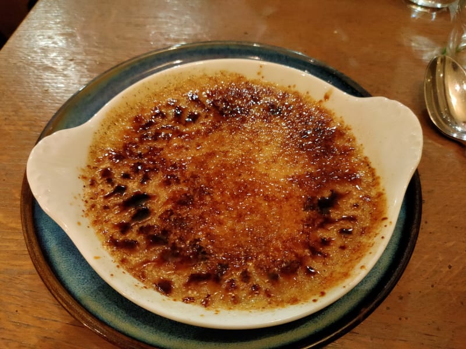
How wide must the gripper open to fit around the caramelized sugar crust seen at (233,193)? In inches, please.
approx. 5.4 inches
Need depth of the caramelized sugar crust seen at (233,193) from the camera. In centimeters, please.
approx. 23.1 centimeters
